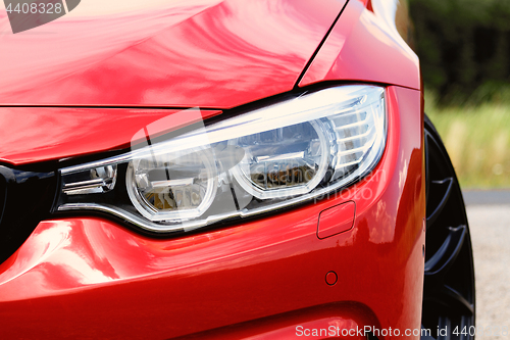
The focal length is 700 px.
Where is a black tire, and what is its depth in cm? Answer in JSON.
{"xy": [446, 249], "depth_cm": 156.0}
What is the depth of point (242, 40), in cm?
111.1
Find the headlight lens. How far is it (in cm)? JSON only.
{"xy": [240, 161], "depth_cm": 105.1}
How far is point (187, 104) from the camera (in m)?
1.042
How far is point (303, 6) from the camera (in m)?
1.199
